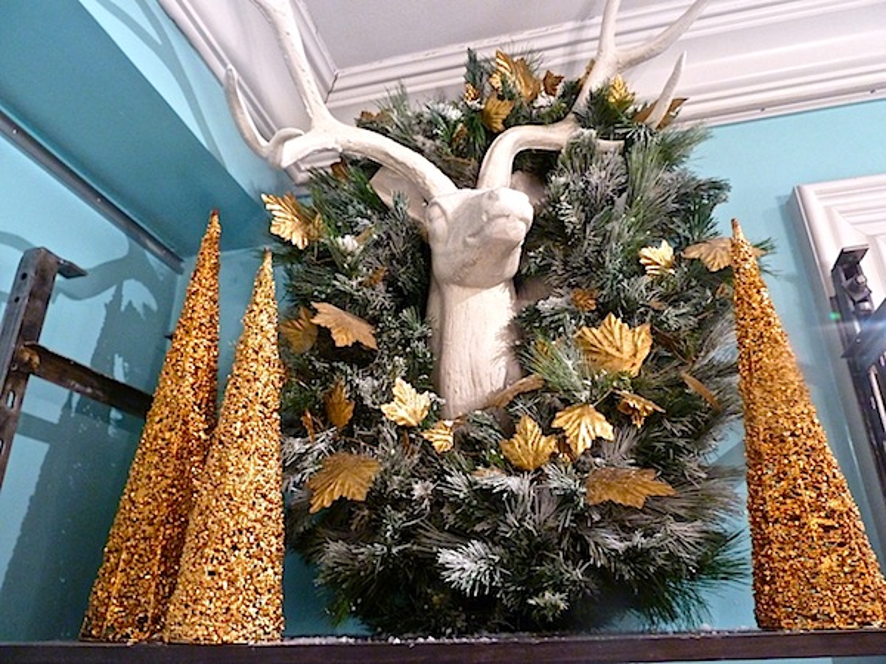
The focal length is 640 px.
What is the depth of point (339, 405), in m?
1.172
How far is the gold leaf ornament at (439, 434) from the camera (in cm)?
110.3
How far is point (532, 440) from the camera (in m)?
1.012
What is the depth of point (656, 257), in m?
1.151
